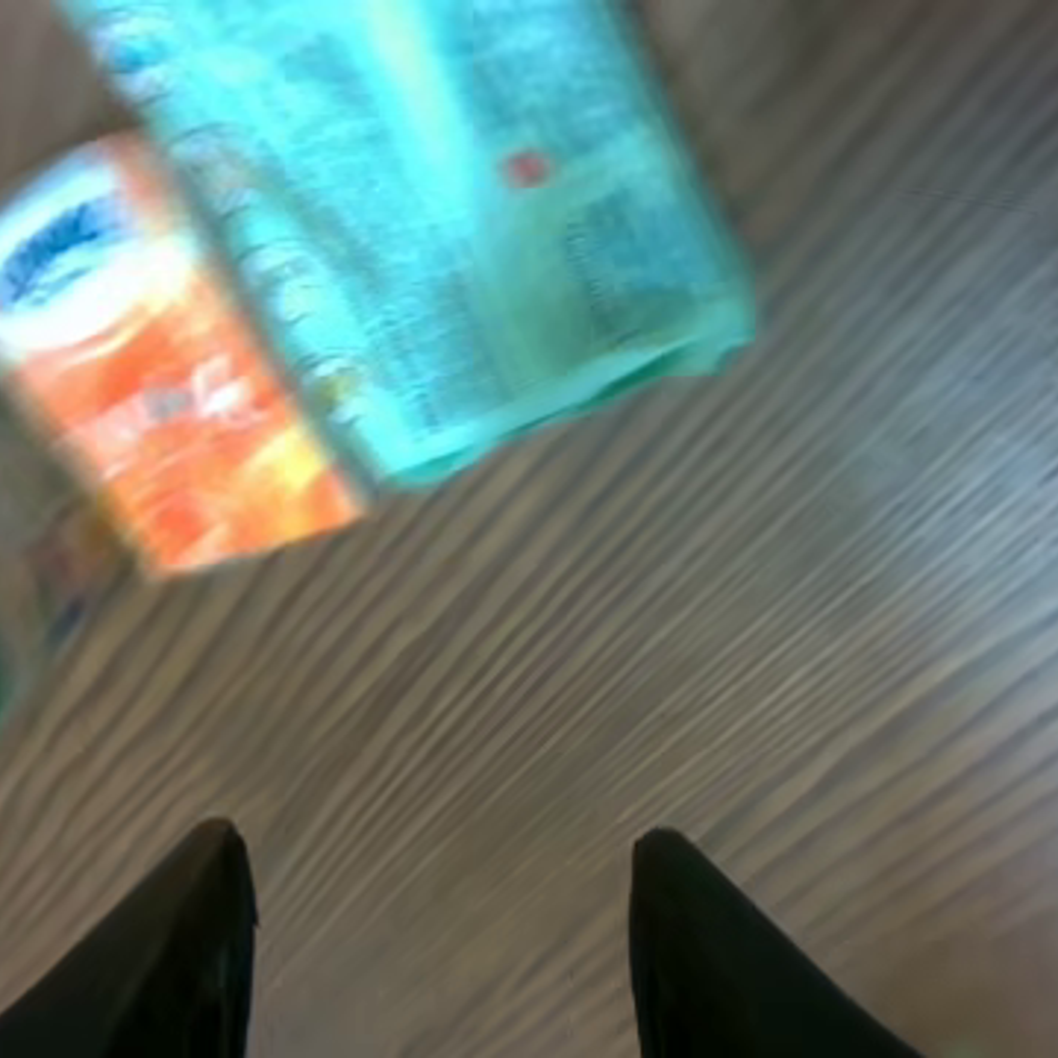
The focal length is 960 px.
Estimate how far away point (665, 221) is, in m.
0.14
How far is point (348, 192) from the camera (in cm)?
14.2
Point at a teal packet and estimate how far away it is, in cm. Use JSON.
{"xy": [424, 145], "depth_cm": 13.9}
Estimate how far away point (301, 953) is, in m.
0.31
